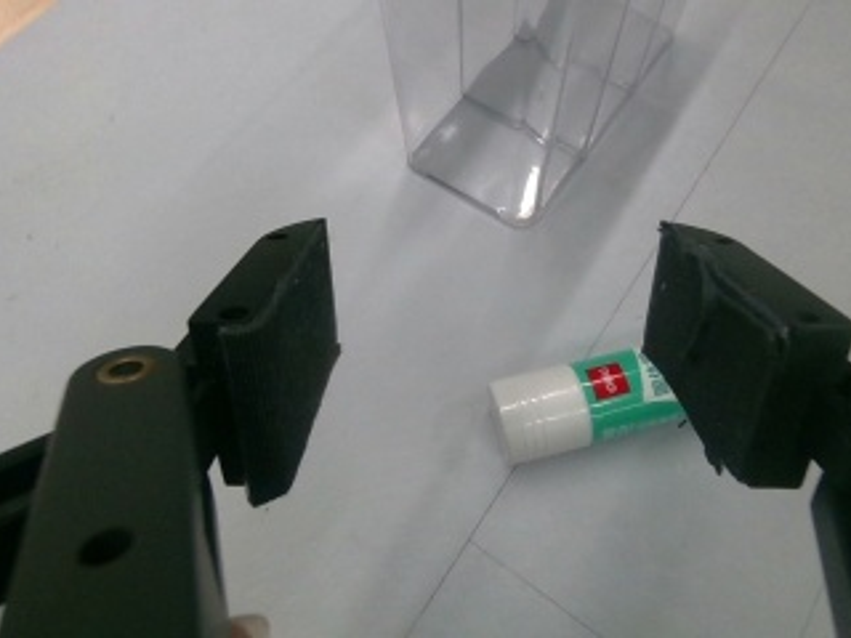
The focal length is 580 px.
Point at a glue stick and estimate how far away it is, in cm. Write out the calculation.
Location: (586, 402)
Edge pixels: (577, 363), (596, 440)
Size in pixels = sqrt((596 - 577)^2 + (440 - 363)^2) = 79 px
Actual size ≈ 2.3 cm
Distance = focal length * actual size / size in pixels = 580 * 2.3 / 79 = 16.9 cm
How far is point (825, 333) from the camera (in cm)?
7.4
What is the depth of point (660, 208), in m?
0.218
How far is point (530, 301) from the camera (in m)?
0.205
